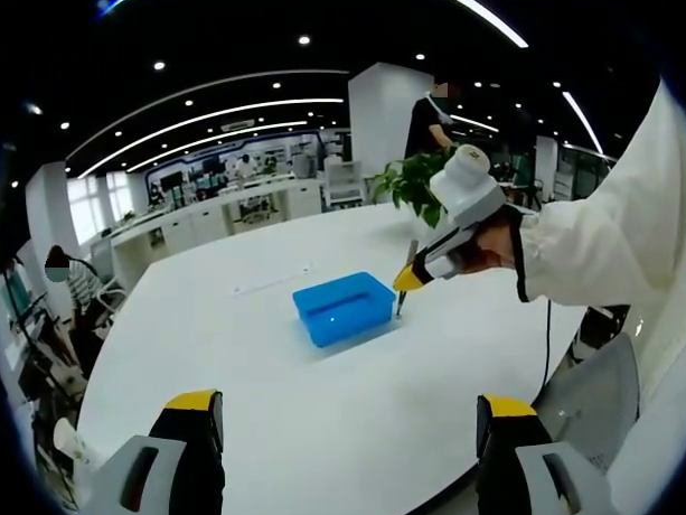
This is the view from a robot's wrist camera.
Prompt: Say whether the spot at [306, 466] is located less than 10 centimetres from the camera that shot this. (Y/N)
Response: N

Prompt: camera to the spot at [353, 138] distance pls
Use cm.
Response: 345.3 centimetres

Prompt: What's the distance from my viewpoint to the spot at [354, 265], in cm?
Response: 64.6 centimetres

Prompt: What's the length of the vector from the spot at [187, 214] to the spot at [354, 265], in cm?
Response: 233.5 centimetres

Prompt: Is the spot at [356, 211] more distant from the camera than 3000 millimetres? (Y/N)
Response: N

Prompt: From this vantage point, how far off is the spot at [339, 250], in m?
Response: 0.755 metres

